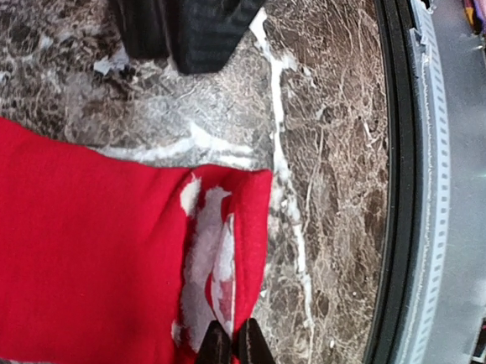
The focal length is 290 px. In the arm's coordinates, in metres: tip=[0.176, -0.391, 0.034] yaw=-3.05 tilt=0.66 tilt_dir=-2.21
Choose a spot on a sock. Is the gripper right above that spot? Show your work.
Sock: pixel (104, 261)
Spot straight below the gripper: (207, 307)
Gap right in the image ~ -0.040 m
Gap up in the image ~ 0.025 m
Image right, in the arm's axes = (cos(yaw), sin(yaw)) = (cos(-3.05), sin(-3.05)) = (-0.996, -0.091)
Image up, in the arm's axes = (-sin(yaw), cos(yaw)) = (0.091, -0.996)
Move = gap right * image right + gap up * image up = -0.040 * (-0.996, -0.091) + 0.025 * (0.091, -0.996) = (0.042, -0.021) m
New position = tip + move = (0.176, -0.391) + (0.042, -0.021) = (0.218, -0.412) m
Length of the move = sqrt(0.042**2 + (-0.021)**2) = 0.047 m
Lined up (within 0.02 m)? 0.047 >= 0.02, so no
